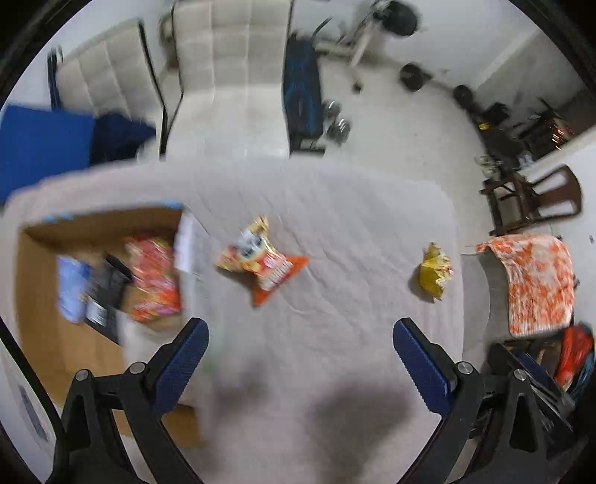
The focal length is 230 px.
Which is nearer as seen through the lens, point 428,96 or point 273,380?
point 273,380

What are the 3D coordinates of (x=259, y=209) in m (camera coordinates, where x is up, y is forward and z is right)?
(0.061, 0.326, -0.057)

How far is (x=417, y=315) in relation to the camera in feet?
1.12

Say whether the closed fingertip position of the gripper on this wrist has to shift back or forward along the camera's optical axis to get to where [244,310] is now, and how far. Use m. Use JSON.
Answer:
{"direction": "forward", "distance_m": 0.170}

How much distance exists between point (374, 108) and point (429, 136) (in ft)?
1.64

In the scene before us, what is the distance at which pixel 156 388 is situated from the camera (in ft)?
0.19

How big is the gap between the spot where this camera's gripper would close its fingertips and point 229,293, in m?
0.20

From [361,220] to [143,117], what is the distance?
2.843 ft

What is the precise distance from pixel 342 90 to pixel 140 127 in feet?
4.56

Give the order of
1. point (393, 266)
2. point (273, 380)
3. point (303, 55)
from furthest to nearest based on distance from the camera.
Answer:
point (303, 55) → point (393, 266) → point (273, 380)

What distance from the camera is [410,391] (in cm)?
31.5

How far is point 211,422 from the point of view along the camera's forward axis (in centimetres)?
25.7

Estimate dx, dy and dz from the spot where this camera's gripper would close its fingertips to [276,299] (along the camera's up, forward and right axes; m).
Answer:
(-0.032, 0.181, -0.030)

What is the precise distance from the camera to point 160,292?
0.25 meters

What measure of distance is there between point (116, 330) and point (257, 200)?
11.85 inches

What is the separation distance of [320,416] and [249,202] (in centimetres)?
34.5

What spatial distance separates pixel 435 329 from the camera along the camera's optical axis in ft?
1.13

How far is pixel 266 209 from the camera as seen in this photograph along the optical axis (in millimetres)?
328

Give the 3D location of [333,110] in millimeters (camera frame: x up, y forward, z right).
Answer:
(839, 1161, 209)

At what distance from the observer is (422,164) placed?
1.34 metres

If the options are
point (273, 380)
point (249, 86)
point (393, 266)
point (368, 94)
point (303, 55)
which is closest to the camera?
point (273, 380)

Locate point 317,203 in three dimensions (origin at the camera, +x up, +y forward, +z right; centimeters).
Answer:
(7.3, 34.4, 2.9)

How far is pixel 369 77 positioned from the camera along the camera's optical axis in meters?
1.46

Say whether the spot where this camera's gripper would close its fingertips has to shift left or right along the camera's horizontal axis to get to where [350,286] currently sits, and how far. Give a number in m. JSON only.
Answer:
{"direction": "right", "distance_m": 0.077}

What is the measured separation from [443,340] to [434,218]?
9.32 inches

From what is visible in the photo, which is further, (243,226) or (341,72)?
(341,72)
